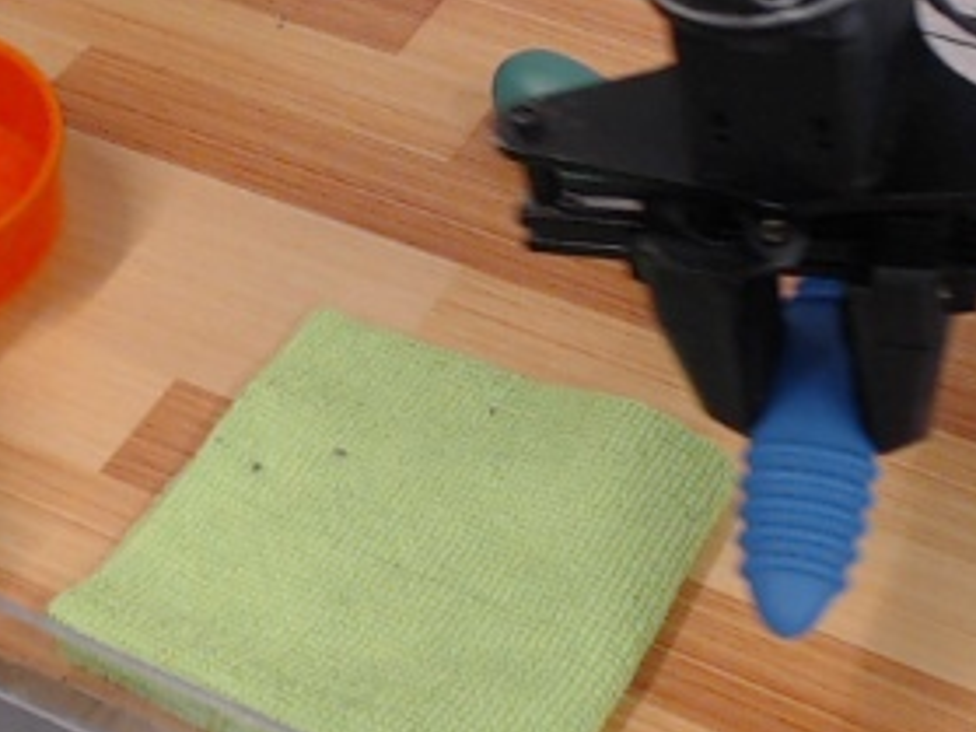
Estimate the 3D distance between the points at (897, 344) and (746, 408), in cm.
3.9
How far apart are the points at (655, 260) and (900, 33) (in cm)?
5.5
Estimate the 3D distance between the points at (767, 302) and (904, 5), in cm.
6.8
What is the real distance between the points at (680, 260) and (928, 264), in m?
0.041
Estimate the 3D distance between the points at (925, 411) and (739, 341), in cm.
3.4
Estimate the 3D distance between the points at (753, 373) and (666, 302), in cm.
3.1
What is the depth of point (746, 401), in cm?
38.4
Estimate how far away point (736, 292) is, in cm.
36.9
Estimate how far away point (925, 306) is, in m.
0.345
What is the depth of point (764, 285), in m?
0.388
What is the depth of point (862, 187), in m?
0.334
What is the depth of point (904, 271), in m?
0.342
